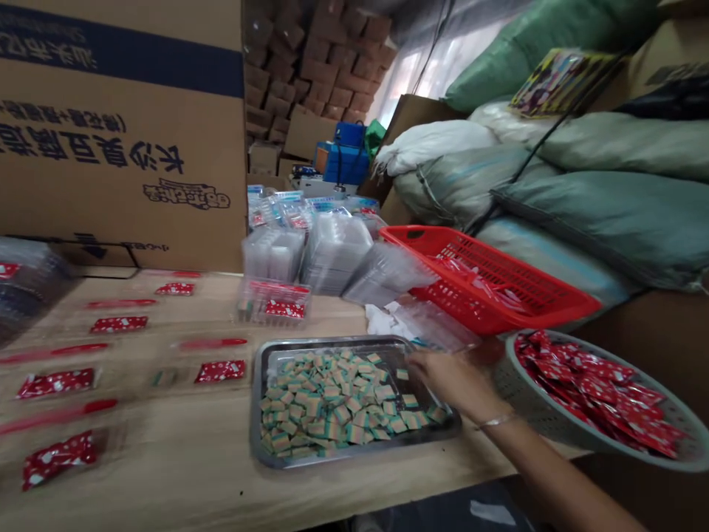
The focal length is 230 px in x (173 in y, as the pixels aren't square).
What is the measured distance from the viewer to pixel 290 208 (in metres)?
0.816

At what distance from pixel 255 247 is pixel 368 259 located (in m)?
0.245

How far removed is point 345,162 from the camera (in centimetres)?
151.4

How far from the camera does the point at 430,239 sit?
2.797ft

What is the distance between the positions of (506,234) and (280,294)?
74.0 centimetres

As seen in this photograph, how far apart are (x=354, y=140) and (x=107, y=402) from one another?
1.820m

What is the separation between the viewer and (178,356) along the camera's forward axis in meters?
0.336

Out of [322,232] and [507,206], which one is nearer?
[322,232]

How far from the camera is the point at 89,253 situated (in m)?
0.423

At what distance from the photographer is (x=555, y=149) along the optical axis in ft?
2.556

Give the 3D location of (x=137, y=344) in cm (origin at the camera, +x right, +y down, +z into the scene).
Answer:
(-36.6, 17.8, 34.0)

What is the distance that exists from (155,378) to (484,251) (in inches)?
35.50

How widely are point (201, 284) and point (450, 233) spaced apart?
779mm

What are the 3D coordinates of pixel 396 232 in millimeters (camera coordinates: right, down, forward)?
(119, -133, 728)

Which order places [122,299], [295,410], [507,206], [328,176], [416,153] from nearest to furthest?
[295,410] < [122,299] < [507,206] < [416,153] < [328,176]

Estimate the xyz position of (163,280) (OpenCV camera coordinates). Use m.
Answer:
(-0.439, 0.045, 0.472)

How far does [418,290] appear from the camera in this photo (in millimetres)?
649

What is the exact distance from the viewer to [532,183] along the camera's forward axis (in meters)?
0.748

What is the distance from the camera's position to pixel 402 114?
3.868ft

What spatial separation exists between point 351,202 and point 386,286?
0.565 m

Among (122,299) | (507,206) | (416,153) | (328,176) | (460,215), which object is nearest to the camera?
(122,299)

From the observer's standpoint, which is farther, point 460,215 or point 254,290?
point 460,215
